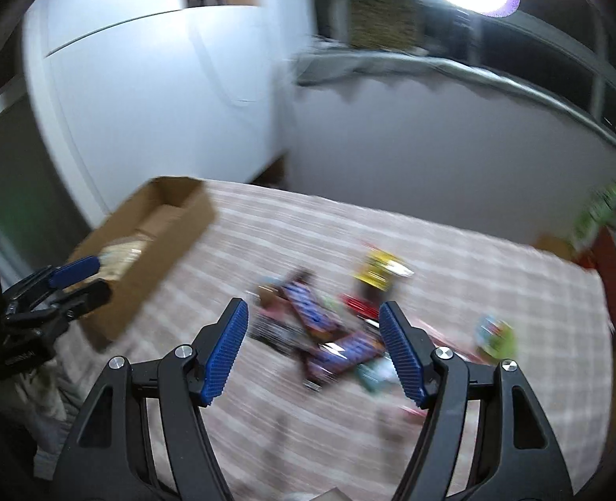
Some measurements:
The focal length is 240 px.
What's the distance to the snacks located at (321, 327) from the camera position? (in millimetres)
209 mm or so.
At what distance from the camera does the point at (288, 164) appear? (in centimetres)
The point at (288, 164) sits about 86.9 cm away.
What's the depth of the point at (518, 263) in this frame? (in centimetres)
Estimated at 23.3 cm.
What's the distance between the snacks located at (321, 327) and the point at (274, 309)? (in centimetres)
That's roughly 6.0 cm.
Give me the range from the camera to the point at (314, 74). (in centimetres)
Around 57.2 cm.
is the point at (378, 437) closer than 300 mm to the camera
yes
